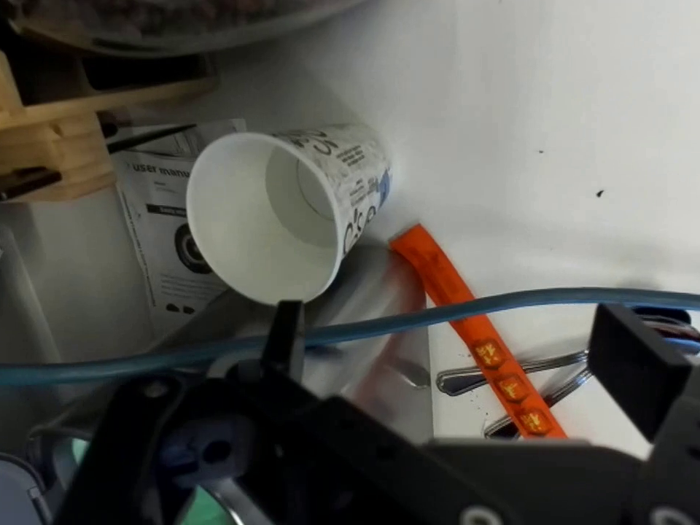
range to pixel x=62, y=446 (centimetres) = 22.5
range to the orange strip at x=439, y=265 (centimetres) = 34.8
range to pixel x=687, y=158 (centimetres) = 27.4
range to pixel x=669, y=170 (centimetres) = 27.9
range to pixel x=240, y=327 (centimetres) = 27.6
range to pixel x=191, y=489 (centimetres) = 11.4
